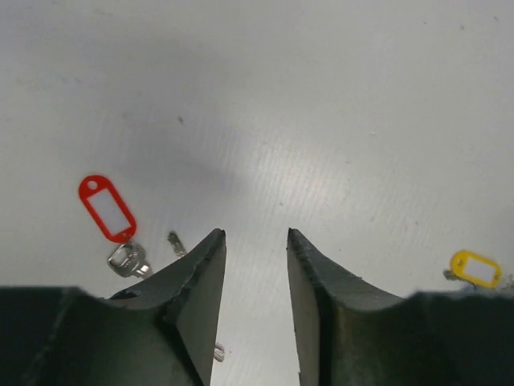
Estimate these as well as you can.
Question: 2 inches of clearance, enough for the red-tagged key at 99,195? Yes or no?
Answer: yes

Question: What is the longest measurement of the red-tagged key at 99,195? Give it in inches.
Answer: 1.9

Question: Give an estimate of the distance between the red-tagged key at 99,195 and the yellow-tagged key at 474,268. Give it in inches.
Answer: 11.8

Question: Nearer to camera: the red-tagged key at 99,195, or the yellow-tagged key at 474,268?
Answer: red-tagged key

